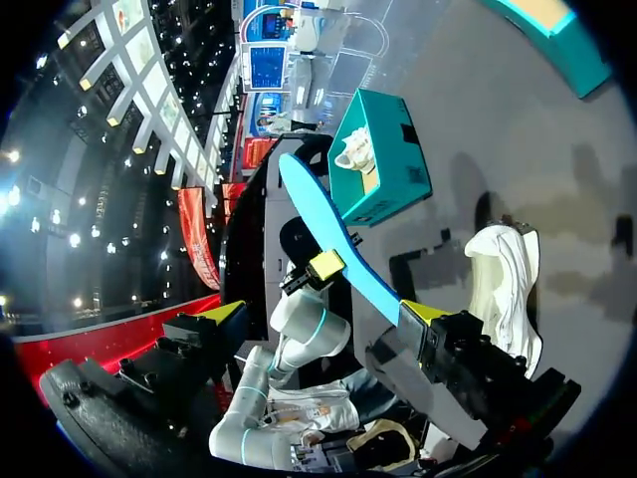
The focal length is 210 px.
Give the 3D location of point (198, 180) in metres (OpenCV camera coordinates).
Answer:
(-4.550, -1.826, 6.771)

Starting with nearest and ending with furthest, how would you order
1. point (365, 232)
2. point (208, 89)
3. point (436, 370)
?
point (436, 370), point (365, 232), point (208, 89)

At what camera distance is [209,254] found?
6.092 m

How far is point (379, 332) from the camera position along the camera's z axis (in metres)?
0.687

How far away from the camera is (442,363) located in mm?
61

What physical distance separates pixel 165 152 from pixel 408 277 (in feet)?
25.107

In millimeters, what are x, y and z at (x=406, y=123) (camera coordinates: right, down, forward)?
(221, -273, 464)

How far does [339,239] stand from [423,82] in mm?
493

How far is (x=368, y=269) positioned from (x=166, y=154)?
7.690m

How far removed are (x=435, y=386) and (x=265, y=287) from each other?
7.767 ft

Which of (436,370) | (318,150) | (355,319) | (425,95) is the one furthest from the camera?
(318,150)

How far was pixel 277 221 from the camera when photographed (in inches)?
104.22

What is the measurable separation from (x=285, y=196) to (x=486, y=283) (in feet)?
8.729

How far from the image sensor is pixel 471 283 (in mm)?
318

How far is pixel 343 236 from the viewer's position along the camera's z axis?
0.602 ft

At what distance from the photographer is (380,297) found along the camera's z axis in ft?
0.616

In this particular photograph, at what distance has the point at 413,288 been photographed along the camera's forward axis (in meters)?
0.511

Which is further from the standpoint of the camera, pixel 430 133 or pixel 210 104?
pixel 210 104

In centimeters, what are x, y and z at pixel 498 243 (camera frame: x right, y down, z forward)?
(20.9, 1.6, 18.4)

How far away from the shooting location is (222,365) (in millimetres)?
75

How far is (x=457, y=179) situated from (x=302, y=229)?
12.61 inches

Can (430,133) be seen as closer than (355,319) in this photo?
Yes

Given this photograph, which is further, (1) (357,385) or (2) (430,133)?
(1) (357,385)
